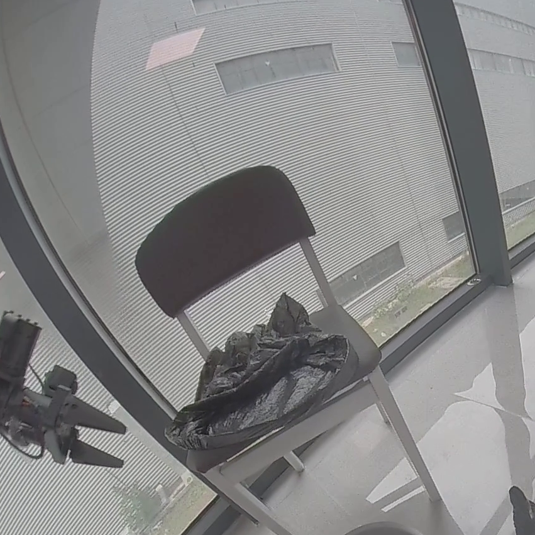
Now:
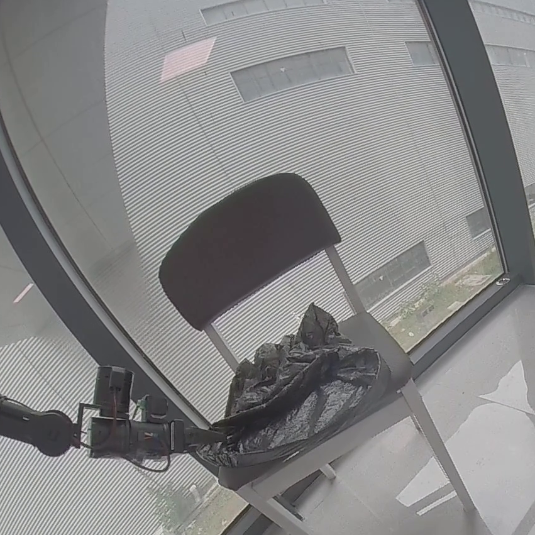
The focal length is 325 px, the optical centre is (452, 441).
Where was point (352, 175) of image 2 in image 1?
[330, 172]
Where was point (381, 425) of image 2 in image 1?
[348, 411]
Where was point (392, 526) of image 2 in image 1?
[359, 518]
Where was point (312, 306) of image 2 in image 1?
[283, 296]
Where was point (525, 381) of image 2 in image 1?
[493, 377]
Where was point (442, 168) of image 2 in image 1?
[419, 169]
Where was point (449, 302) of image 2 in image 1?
[422, 303]
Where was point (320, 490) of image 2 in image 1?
[288, 483]
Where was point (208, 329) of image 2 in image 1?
[181, 316]
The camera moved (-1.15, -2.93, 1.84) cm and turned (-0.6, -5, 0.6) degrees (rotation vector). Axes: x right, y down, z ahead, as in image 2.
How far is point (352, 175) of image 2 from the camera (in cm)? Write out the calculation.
Match in image 1: (330, 172)
Lens distortion: too large to triangulate
Estimated depth ≈ 83.1 cm
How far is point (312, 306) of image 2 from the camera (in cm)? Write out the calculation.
Match in image 1: (283, 296)
Lens distortion: too large to triangulate
Estimated depth ≈ 57.8 cm
